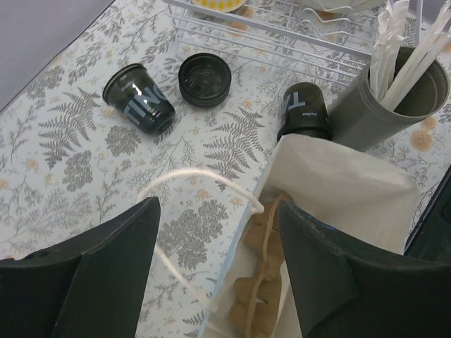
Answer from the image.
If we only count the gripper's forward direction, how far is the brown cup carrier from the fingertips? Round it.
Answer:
2 cm
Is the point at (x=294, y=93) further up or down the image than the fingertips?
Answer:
Up
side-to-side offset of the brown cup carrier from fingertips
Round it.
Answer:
Right: 5 cm
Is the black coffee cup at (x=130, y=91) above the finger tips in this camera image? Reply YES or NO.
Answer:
YES
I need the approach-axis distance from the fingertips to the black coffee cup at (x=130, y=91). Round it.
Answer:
28 cm
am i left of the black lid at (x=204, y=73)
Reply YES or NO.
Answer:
NO
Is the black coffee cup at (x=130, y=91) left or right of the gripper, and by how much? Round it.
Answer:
Left: 14 cm
